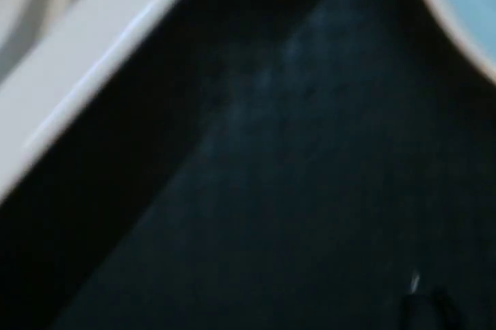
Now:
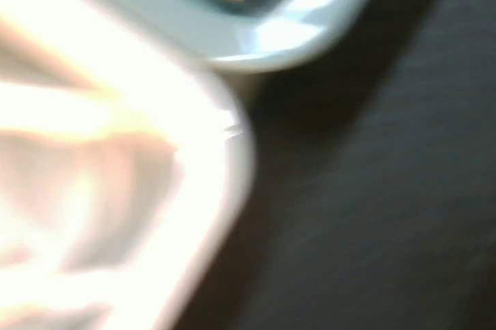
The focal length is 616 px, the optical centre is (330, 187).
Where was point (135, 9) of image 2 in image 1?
out of view
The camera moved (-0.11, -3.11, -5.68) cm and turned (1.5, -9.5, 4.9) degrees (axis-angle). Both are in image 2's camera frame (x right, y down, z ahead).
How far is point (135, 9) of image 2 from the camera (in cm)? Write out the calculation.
Match in image 1: out of view, so can't triangulate
Depth ≈ 21.0 cm
